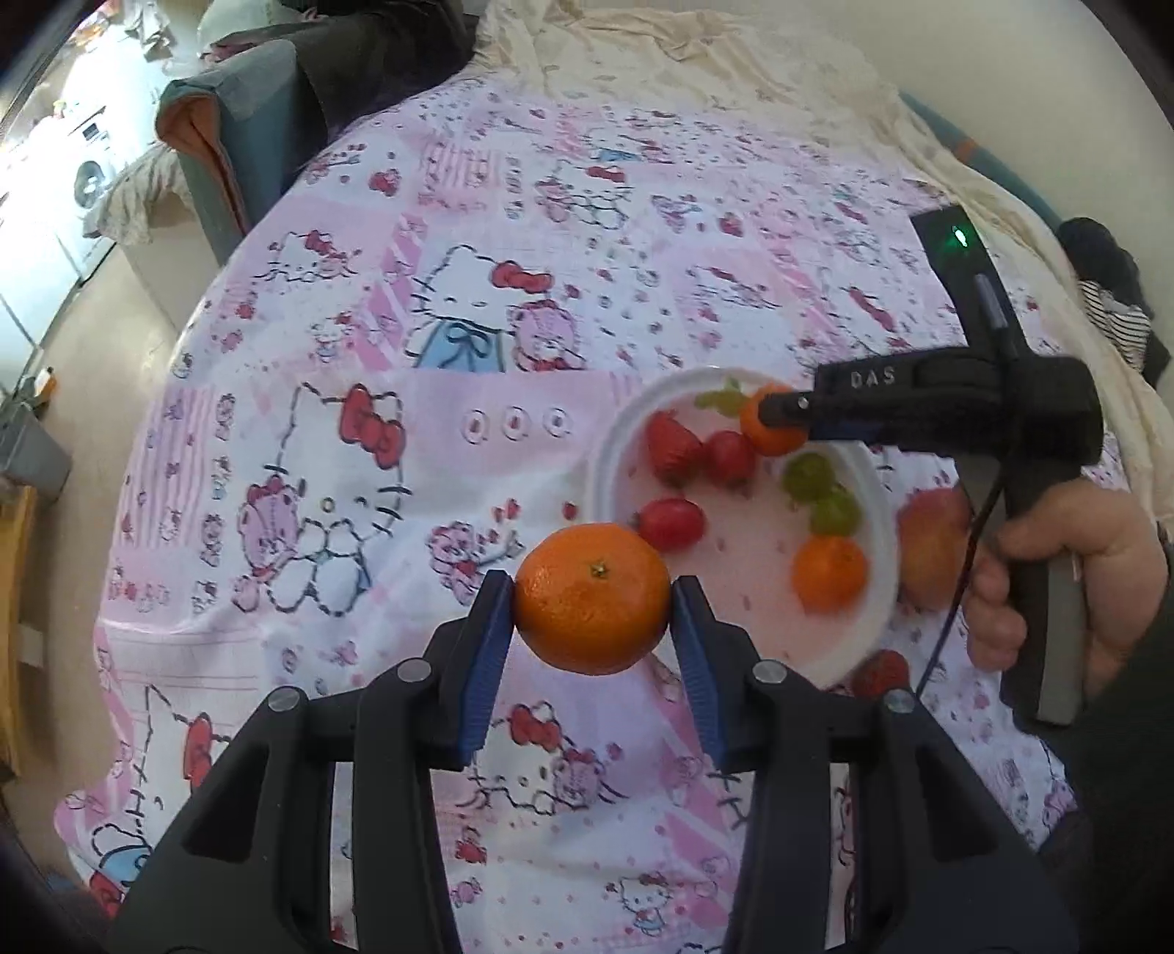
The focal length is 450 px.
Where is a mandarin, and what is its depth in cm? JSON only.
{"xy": [591, 596], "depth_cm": 10.3}
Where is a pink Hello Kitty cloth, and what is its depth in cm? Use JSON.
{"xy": [412, 412], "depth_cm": 22.8}
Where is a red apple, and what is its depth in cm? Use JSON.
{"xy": [932, 540], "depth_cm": 21.2}
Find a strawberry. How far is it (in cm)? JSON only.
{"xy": [881, 672], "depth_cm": 19.0}
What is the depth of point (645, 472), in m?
0.25
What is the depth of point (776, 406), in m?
0.23
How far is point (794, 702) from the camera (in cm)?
6.6
